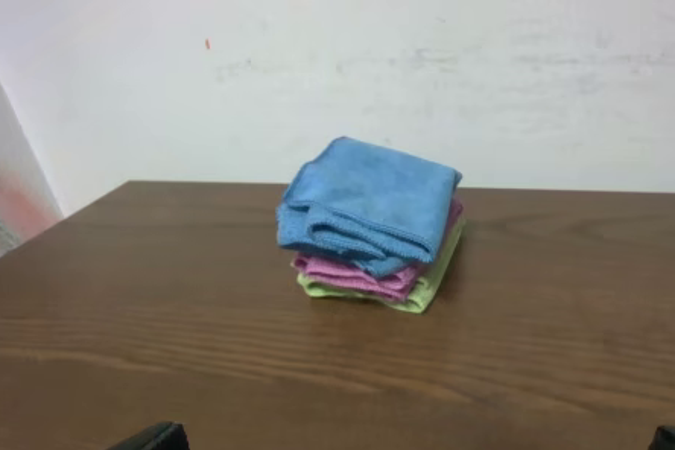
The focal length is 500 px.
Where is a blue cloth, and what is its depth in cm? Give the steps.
Location: (364, 210)
Endpoints: (292, 183), (442, 231)
Size in the image = sqrt((442 - 292)**2 + (231 - 183)**2) = 157 px
Real size ~ 12.7 cm
Depth = focal length * real size / size in the image = 500 * 12.7 / 157 = 40.4 cm
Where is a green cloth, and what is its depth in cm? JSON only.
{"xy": [320, 289], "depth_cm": 42.6}
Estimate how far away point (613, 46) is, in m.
0.55
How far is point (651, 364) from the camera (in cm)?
34.1
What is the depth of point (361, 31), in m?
0.60
